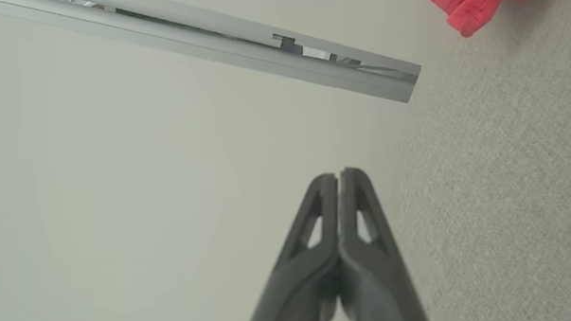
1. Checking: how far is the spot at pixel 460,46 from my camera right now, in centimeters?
36 cm
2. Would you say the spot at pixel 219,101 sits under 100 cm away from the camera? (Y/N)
Y
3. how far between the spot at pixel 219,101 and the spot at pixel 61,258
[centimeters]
42 cm
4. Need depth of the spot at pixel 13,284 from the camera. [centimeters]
92 cm
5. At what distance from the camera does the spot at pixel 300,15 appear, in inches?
28 in
